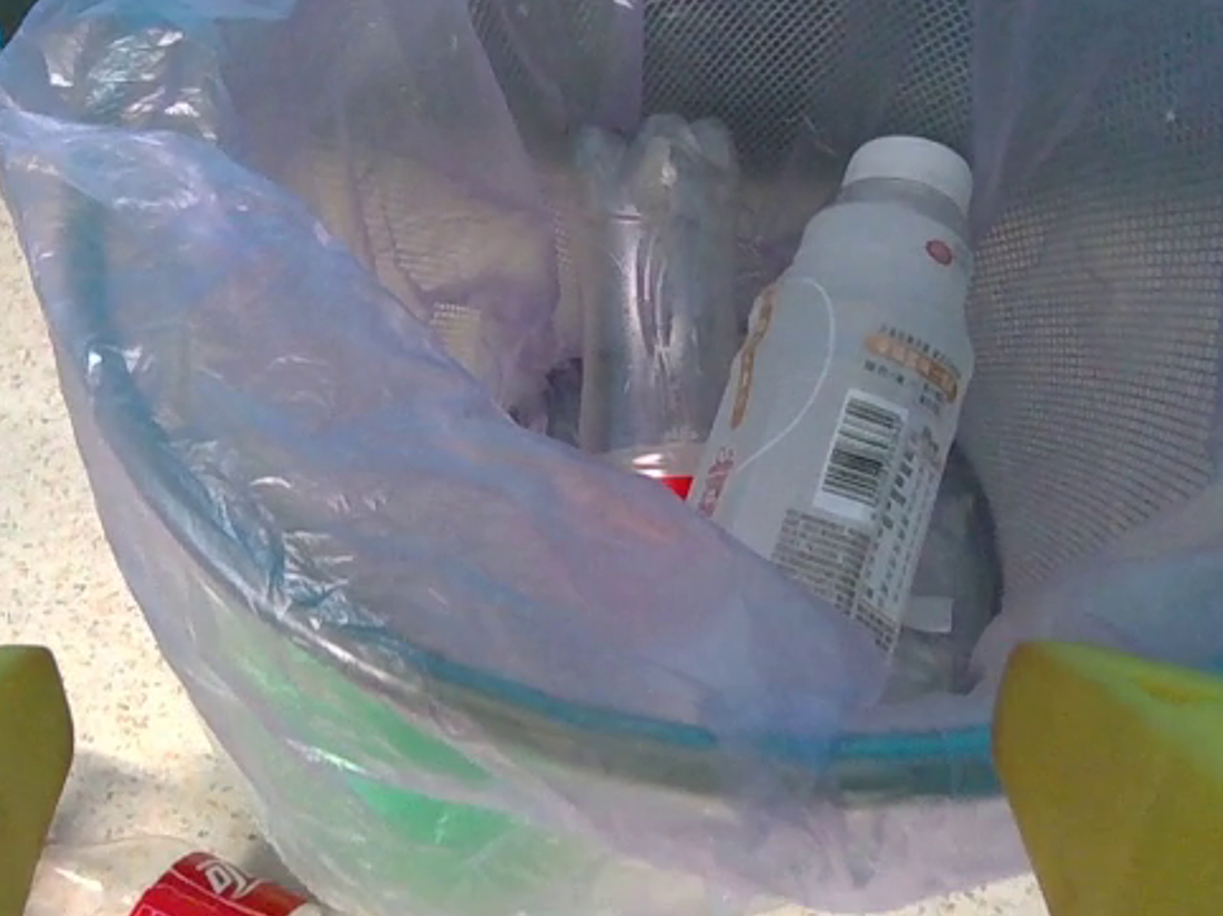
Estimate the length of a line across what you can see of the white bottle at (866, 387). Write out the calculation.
Physical size ~ 6.6 cm
Edge pixels: (738, 353), (959, 412)
Apparent size = sqrt((959 - 738)**2 + (412 - 353)**2) = 229 px
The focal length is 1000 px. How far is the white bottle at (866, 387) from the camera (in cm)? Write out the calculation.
Distance = focal length * physical size / apparent size = 1000 * 6.6 / 229 = 28.8 cm
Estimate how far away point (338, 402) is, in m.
0.15
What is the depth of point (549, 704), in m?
0.12
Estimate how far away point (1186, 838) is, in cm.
6.9
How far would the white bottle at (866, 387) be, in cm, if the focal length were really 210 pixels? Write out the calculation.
Distance = focal length * physical size / apparent size = 210 * 6.6 / 229 = 6.1 cm
